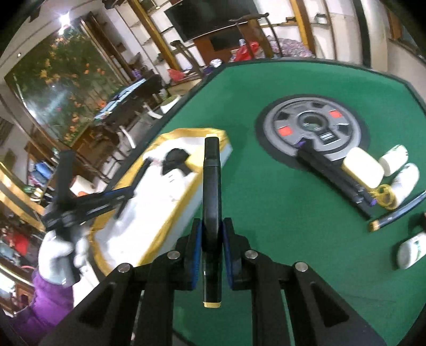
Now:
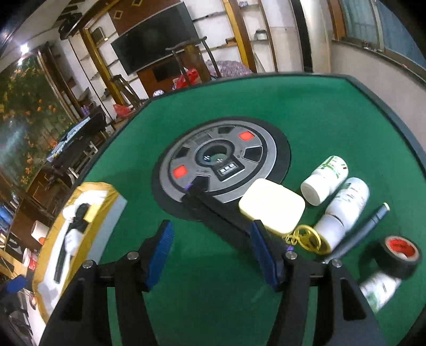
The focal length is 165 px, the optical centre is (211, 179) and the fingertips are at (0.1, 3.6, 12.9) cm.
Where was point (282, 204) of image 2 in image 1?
[372, 168]
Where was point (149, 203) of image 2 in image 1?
[259, 153]
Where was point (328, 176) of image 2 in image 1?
[396, 157]
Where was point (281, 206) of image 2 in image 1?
[371, 169]
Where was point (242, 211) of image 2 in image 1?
[346, 169]
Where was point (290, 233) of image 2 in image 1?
[375, 189]
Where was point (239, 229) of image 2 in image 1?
[343, 181]
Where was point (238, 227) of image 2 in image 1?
[343, 179]
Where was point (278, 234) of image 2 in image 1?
[367, 189]
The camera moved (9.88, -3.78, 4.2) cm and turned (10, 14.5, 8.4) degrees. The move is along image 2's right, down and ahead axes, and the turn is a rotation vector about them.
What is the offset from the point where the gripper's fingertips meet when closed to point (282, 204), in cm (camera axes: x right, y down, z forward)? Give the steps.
Same point in image 1: (372, 168)
Lens distortion: too large to triangulate
Estimated depth ≈ 14.9 cm
Right of the camera ≈ 6.9 cm
Down from the camera ≈ 2.5 cm
Offset = (right, down, depth) − fingertips = (6.9, 2.5, 14.9) − (0.1, 3.6, 12.9) = (6.8, -1.1, 2.0) cm
Between the fingers? no
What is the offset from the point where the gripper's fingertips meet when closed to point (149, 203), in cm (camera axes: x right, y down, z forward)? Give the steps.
Same point in image 1: (259, 153)
Lens distortion: too large to triangulate
Estimated depth ≈ 23.3 cm
Right of the camera ≈ -9.4 cm
Down from the camera ≈ 3.6 cm
Offset = (right, down, depth) − fingertips = (-9.4, 3.6, 23.3) − (0.1, 3.6, 12.9) = (-9.5, 0.0, 10.4) cm
Between the fingers? no
